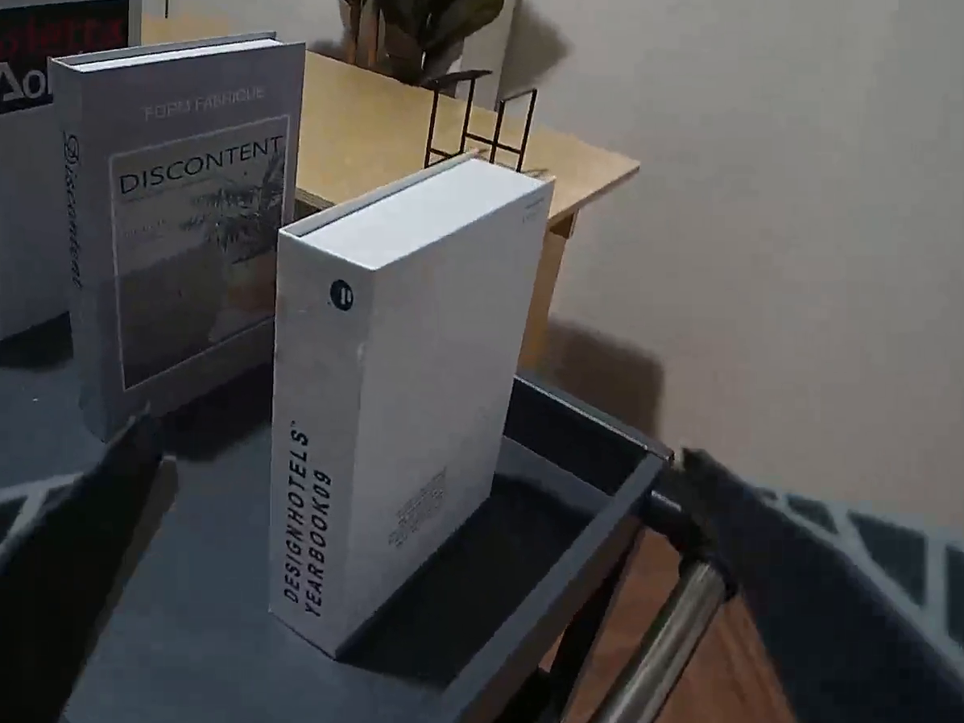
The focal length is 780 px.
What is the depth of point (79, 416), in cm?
50.9
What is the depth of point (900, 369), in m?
1.32
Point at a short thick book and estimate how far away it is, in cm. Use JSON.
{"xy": [400, 285], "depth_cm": 30.4}
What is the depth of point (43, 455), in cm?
47.3
